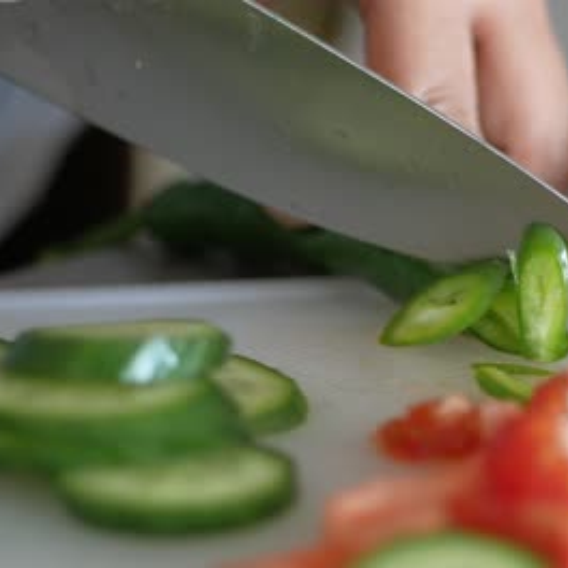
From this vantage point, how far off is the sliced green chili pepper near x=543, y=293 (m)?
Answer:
Maybe 0.633 m.
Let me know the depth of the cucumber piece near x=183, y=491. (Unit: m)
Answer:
It's about 0.532 m away.
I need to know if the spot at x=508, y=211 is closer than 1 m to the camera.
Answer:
yep
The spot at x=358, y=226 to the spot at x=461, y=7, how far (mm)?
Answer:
Estimated: 84 mm.
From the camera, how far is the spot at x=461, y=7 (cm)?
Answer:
71.4 cm from the camera.
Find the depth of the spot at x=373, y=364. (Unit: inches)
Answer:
Approximately 25.1 in.
